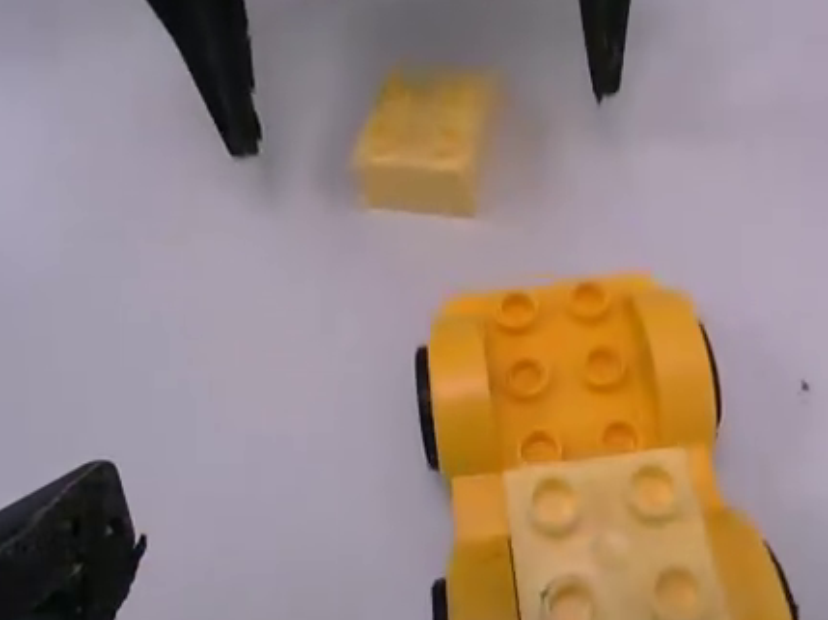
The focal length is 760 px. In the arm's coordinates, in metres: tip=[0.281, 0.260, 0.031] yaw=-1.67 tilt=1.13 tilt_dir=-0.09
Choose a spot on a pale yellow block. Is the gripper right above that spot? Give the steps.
Pale yellow block: at (626, 593)
Going straight down, the gripper lands at: (505, 564)
Offset right in the picture ≈ 0.019 m
Offset up in the picture ≈ -0.004 m
Picture right, in the arm's axes = (cos(yaw), sin(yaw)) = (cos(-1.67), sin(-1.67)) = (-0.099, -0.995)
Picture up, in the arm's axes = (-sin(yaw), cos(yaw)) = (0.995, -0.099)
Move = offset right × picture right + offset up × picture up = 0.019 × (-0.099, -0.995) + (-0.004) × (0.995, -0.099) = (-0.006, -0.019) m
New position = tip + move = (0.281, 0.260) + (-0.006, -0.019) = (0.275, 0.241) m
Distance to move = √((-0.006)² + (-0.019)²) = 0.01992 m
Lined up (within 0.02 m)? 0.01992 < 0.02, so yes
